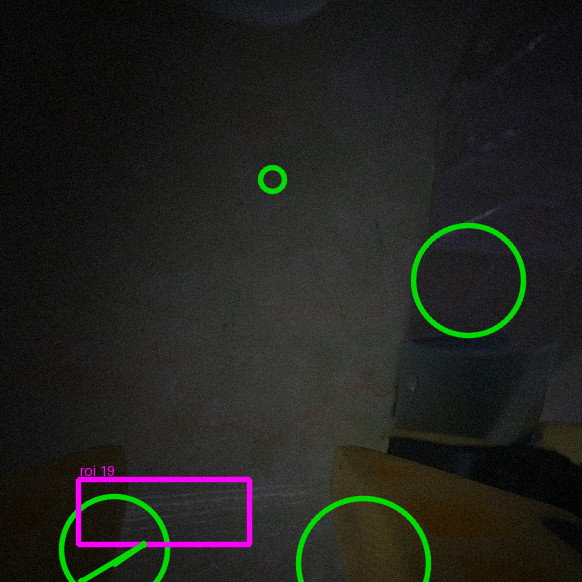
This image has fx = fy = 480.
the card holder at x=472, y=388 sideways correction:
10.1 centimeters to the right.
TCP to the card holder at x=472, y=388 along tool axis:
8.6 centimeters.
